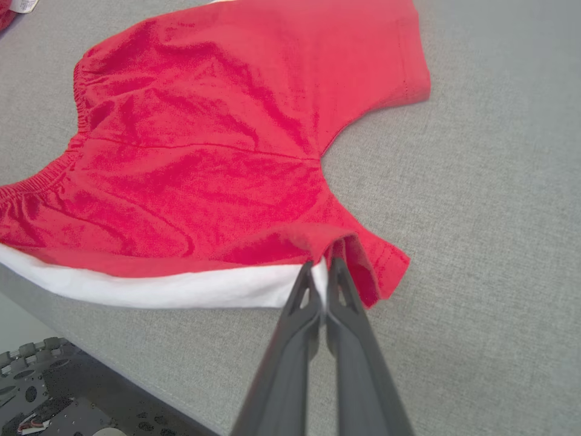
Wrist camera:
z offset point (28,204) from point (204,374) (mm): 42
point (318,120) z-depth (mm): 229
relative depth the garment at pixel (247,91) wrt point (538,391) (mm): 106
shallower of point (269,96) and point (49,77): point (269,96)
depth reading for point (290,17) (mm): 267
